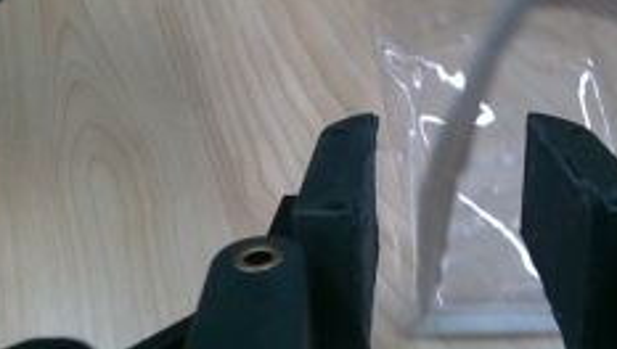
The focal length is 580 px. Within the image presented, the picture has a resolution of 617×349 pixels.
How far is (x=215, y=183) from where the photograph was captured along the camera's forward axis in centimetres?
26.5

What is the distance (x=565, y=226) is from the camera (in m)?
0.08

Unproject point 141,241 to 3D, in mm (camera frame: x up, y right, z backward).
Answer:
(-27, -66, -251)

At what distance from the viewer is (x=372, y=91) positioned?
11.36 inches

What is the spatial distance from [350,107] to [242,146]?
5.5 centimetres

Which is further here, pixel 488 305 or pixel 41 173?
pixel 41 173

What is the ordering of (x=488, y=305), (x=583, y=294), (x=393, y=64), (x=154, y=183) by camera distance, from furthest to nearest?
(x=393, y=64) > (x=154, y=183) > (x=488, y=305) > (x=583, y=294)

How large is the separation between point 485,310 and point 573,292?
15.4 cm

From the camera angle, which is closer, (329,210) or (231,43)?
(329,210)

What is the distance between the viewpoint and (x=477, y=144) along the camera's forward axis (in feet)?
0.87

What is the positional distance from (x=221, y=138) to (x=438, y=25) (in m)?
0.14

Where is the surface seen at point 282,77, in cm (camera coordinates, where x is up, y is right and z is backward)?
(5.0, -1.3, -29.9)

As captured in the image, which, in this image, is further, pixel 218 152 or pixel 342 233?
pixel 218 152

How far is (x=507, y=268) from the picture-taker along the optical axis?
0.23 metres

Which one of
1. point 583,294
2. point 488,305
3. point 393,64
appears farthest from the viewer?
point 393,64

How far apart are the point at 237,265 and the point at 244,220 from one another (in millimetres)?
185

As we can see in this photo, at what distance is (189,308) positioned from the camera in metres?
0.23

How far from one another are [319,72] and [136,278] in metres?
0.13

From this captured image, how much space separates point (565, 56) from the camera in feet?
0.96

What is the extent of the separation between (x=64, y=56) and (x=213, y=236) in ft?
0.46

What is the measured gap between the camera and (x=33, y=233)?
25.8 centimetres

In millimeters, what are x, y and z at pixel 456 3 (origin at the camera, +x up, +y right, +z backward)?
(100, 86, -322)

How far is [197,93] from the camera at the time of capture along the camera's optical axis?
0.972 feet
